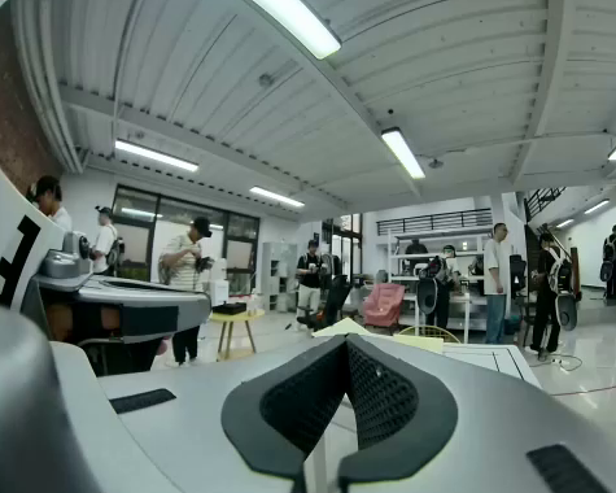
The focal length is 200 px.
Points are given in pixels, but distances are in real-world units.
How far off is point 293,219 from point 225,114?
3.915 metres

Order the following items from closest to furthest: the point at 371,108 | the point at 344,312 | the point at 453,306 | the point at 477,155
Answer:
the point at 371,108 < the point at 477,155 < the point at 453,306 < the point at 344,312

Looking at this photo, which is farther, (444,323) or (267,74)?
(444,323)

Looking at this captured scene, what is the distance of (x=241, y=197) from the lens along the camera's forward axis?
477.0 cm

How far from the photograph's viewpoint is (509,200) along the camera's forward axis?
5.348 metres

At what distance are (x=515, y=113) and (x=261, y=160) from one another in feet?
11.406

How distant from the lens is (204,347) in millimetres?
2488

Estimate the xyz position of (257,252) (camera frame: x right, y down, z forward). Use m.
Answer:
(-1.344, 0.156, 5.262)

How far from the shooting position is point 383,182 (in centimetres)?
344.0

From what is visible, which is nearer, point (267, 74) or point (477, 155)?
point (267, 74)

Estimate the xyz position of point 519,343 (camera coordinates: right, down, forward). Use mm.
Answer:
(2829, 1422, 1568)

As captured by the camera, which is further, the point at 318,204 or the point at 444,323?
the point at 318,204

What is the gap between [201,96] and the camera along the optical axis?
67.06 inches

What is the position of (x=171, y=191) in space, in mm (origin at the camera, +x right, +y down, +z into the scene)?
(-2910, -1118, 3834)

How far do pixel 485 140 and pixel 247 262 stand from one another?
5437mm

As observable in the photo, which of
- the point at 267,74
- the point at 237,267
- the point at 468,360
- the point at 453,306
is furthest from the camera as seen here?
the point at 237,267

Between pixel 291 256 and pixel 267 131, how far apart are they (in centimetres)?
338.8

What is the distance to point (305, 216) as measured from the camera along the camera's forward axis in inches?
226.13

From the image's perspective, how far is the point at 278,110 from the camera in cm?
191.2

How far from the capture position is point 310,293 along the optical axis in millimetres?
3204

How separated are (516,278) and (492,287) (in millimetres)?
2256

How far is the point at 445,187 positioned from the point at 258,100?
360.8 centimetres

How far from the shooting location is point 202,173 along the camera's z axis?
139.01 inches
